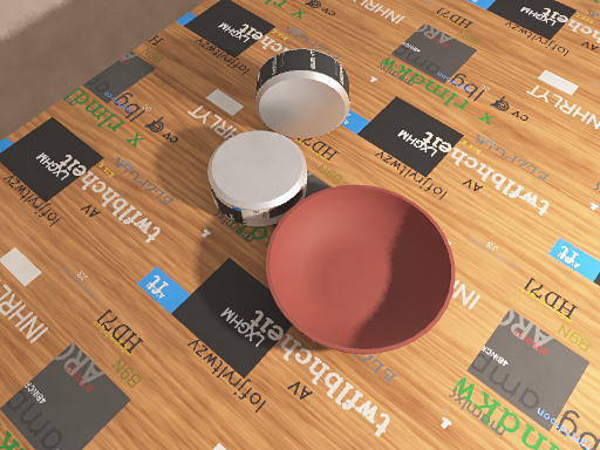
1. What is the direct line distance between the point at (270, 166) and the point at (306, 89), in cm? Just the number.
7.3
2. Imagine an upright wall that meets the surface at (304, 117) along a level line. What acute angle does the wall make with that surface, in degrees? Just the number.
0
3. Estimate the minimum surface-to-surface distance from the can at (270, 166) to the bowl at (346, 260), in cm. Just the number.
1.2
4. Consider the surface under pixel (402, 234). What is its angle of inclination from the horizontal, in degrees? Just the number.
41
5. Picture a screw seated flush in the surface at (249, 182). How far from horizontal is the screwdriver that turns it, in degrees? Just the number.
90
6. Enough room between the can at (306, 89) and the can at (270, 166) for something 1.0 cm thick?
Yes
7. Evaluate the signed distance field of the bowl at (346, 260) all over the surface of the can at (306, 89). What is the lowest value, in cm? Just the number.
7.8
